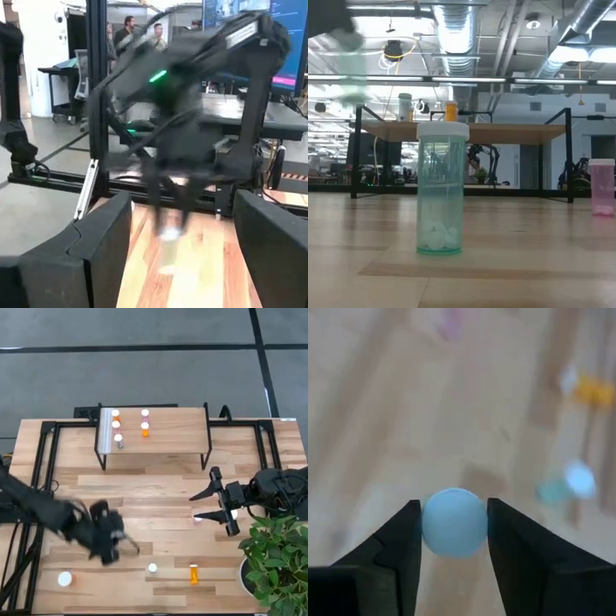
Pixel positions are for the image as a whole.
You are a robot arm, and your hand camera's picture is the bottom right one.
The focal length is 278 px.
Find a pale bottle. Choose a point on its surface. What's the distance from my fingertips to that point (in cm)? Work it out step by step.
Where the fingertips would meet: at (451, 512), depth ≈ 11.0 cm
Pale bottle: at (453, 521), depth ≈ 10.0 cm
Ahead = object depth - fingertip depth = 10.0 - 11.0 = -1.0 cm
Right of the fingertips ≈ 0.0 cm
Down from the fingertips ≈ 0.1 cm
Distance = √(ahead² + right² + down²) = √((-1.0)² + 0.0² + 0.1²) = 1.0 cm
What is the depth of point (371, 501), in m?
0.274
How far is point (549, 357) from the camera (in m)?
0.344
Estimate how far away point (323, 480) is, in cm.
27.5
